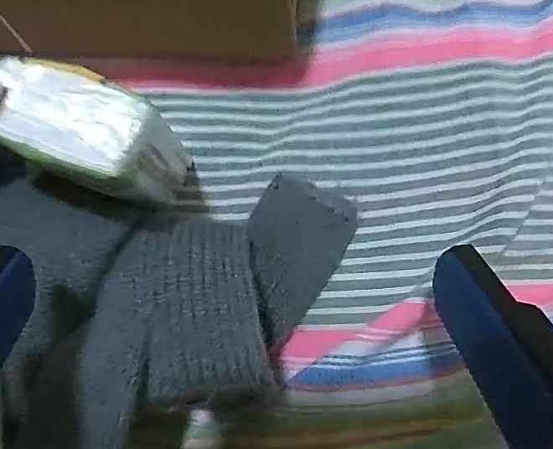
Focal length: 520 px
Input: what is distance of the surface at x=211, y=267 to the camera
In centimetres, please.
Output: Maybe 13.8 cm.
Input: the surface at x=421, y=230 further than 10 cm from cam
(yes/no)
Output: Yes.
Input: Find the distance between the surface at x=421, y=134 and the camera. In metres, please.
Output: That's 0.164 m.
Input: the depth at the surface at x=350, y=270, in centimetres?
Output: That's 16.0 cm.
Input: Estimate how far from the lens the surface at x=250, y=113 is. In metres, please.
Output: It's about 0.179 m away.
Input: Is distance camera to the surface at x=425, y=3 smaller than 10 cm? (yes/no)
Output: No.
